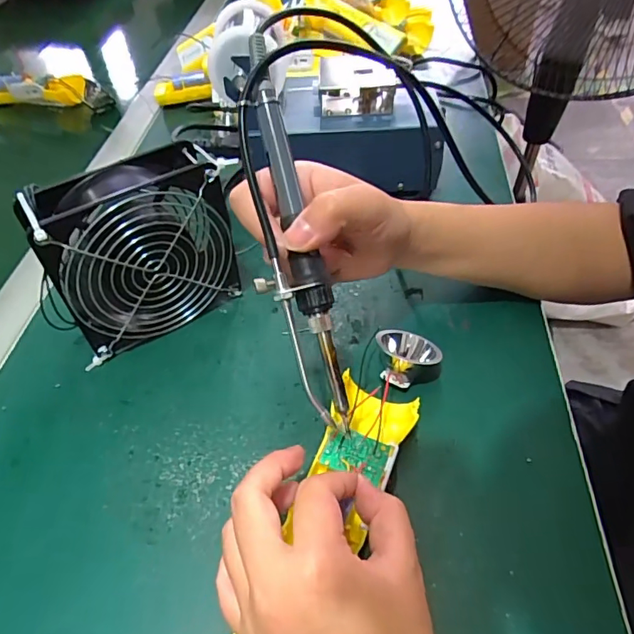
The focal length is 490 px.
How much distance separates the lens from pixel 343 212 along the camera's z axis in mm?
245

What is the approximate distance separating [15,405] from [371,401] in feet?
0.808

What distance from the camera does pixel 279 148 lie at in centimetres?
26.1

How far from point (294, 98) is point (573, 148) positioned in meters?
1.532

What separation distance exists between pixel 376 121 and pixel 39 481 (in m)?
0.379

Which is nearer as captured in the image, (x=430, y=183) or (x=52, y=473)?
(x=52, y=473)

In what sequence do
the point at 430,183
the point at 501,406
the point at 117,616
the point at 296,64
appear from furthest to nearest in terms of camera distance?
the point at 296,64, the point at 430,183, the point at 501,406, the point at 117,616

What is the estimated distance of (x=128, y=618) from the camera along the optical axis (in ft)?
0.819

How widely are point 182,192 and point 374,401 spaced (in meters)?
0.183

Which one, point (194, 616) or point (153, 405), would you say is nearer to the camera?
point (194, 616)

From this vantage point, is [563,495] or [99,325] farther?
[99,325]

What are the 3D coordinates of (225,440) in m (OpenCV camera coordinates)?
(-0.059, 0.080, 0.315)

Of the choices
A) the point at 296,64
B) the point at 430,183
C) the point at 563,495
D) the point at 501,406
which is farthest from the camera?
the point at 296,64

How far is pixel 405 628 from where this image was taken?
7.54 inches

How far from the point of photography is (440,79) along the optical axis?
645mm

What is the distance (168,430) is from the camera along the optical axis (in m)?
0.320

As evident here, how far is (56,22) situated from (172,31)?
1.599ft

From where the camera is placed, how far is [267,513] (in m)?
0.210

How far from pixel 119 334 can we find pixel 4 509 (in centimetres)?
12.8

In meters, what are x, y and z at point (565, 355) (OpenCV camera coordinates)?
(0.596, 0.093, 1.189)

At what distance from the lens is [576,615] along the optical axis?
24.6 centimetres

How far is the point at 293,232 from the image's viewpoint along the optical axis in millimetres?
249

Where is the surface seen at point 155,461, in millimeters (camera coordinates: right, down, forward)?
(-103, 92, 306)
